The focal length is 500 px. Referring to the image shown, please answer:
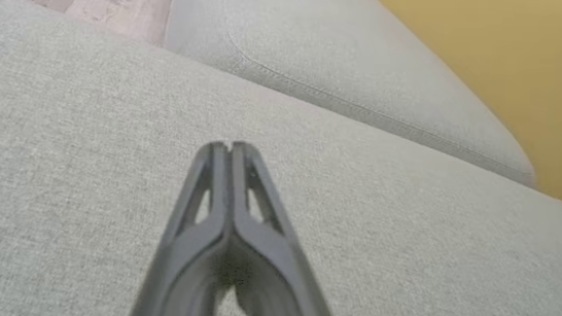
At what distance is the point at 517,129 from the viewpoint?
3.098ft

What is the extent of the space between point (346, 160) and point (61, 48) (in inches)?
8.75

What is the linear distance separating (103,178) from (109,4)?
1.319 metres

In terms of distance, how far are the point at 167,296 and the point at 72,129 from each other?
218 millimetres

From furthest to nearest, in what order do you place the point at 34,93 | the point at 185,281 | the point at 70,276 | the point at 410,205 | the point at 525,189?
the point at 525,189, the point at 410,205, the point at 34,93, the point at 70,276, the point at 185,281

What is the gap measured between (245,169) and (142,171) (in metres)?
0.177

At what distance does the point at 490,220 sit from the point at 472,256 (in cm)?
7.8

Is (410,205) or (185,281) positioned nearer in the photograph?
(185,281)

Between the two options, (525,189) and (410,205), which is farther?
(525,189)

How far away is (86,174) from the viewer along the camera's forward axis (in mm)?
238

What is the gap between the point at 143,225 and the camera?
0.755 ft

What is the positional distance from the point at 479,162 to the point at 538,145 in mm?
196

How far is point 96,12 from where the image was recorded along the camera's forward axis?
4.352ft

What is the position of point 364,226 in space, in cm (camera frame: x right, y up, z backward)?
(5.0, -4.1, -31.9)

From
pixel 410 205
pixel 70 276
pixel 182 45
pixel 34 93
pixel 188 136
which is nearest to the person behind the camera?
pixel 70 276

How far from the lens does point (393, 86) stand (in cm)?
73.3

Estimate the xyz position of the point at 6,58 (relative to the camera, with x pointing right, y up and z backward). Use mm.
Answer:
(-168, 61, -288)

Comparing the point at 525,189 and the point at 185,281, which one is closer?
the point at 185,281

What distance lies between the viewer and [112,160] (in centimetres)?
25.5

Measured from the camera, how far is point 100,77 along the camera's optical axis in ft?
1.044

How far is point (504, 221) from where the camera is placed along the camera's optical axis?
0.437 metres

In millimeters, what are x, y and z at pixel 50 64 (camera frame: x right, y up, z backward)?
(-148, 60, -306)

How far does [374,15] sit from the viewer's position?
1.078 meters
